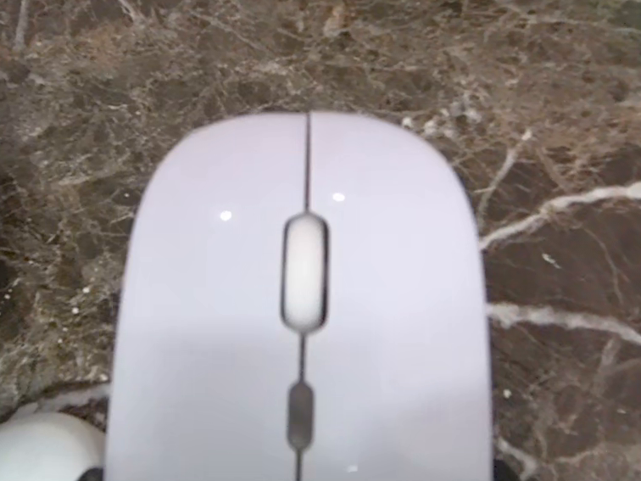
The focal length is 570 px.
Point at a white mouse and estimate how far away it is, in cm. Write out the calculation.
Location: (298, 464)
Edge pixels: (114, 397), (489, 397)
Size in the image = 489 − 114 = 375 px
True size ≈ 5.4 cm
Distance = focal length × true size / size in the image = 570 × 5.4 / 375 = 8.2 cm
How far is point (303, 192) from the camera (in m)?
0.090
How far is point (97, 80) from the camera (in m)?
0.205
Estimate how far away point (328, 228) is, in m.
0.088
